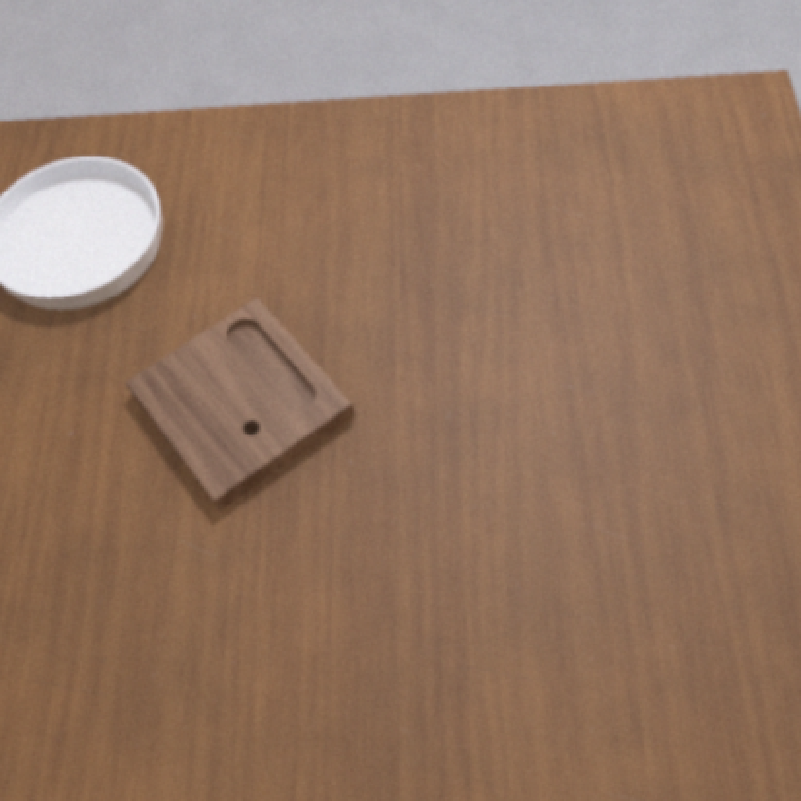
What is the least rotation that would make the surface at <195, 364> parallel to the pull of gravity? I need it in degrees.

90°

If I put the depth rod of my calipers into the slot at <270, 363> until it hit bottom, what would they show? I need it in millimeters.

4mm

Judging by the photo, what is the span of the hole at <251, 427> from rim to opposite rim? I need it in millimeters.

8mm

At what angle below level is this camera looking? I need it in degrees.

60°

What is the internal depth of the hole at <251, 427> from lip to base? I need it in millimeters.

7mm

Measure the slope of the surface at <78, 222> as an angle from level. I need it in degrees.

0°

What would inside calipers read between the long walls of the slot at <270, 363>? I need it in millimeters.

16mm

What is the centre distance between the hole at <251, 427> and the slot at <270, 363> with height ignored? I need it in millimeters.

33mm

